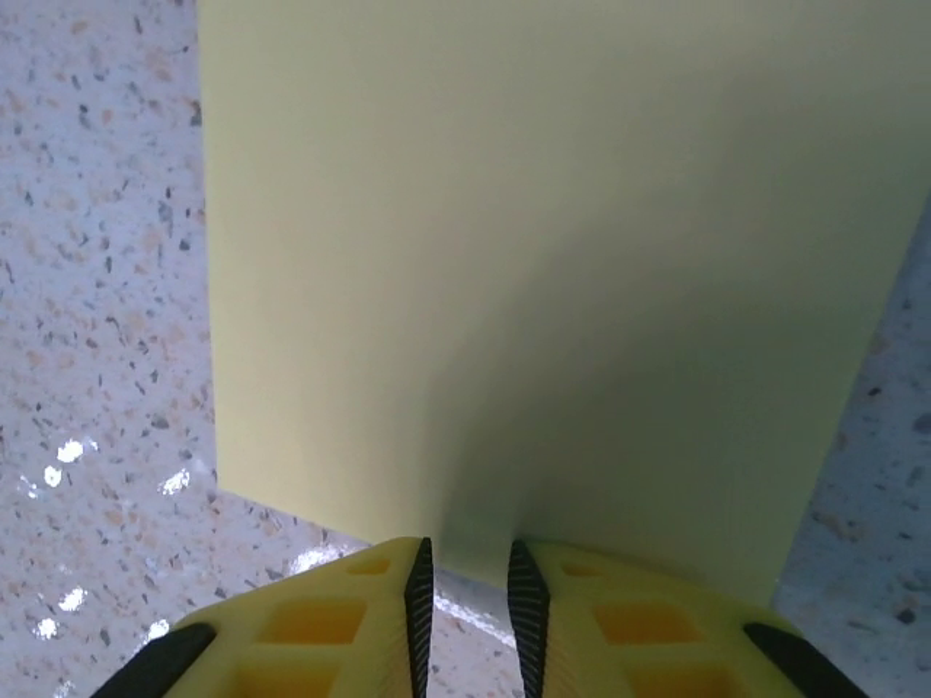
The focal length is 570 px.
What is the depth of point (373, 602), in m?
0.068
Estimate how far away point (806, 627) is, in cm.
7.8
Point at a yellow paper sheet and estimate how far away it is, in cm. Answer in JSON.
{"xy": [554, 258], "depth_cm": 7.5}
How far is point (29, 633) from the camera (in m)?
0.155
